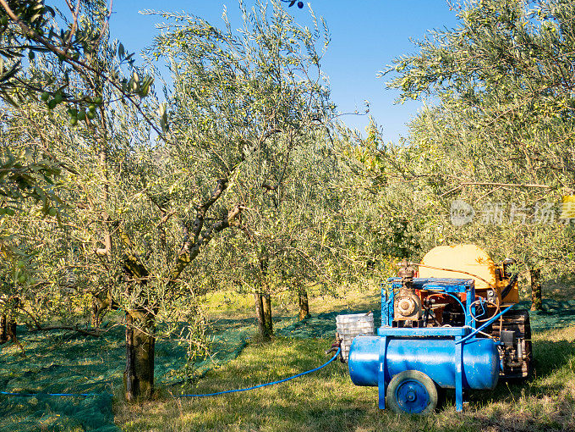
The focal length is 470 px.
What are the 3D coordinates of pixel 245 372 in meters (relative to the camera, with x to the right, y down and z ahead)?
(-1.24, 4.64, 14.11)

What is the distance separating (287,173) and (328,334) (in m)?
12.2

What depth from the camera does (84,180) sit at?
8102mm

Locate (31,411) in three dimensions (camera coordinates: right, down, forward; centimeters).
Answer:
(-647, 493, 1214)

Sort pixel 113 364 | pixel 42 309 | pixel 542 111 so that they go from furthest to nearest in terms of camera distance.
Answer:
1. pixel 113 364
2. pixel 42 309
3. pixel 542 111

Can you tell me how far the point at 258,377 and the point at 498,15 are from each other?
10611 millimetres

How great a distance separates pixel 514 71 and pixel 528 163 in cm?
232

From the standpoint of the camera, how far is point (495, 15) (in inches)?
387

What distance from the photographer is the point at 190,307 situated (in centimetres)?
889

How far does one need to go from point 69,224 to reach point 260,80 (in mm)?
4823

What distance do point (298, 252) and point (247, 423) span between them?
3460 millimetres

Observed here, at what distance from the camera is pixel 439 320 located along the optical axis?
10.0 metres

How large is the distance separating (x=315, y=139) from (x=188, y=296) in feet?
14.1

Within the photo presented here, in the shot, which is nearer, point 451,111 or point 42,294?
point 42,294

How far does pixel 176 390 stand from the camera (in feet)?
40.0

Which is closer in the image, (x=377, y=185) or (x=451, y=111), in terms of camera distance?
(x=377, y=185)

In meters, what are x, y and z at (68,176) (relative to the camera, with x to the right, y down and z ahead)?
(-3.42, -0.62, 7.47)

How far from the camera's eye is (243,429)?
828 cm

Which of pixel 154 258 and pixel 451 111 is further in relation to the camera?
pixel 451 111

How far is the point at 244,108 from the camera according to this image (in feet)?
33.5

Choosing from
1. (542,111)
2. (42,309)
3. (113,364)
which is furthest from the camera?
(113,364)

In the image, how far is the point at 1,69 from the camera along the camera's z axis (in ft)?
12.0

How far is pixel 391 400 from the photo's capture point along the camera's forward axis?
815cm
